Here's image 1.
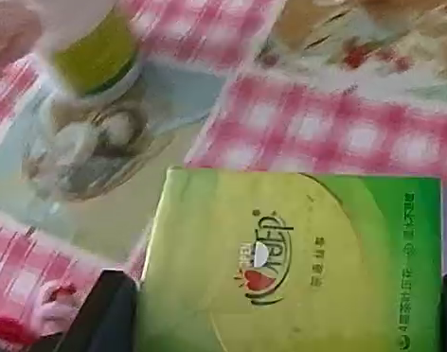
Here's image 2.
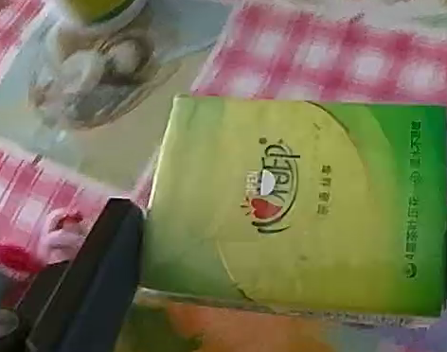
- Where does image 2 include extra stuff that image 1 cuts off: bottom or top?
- Bottom.
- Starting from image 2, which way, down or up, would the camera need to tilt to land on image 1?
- Up.
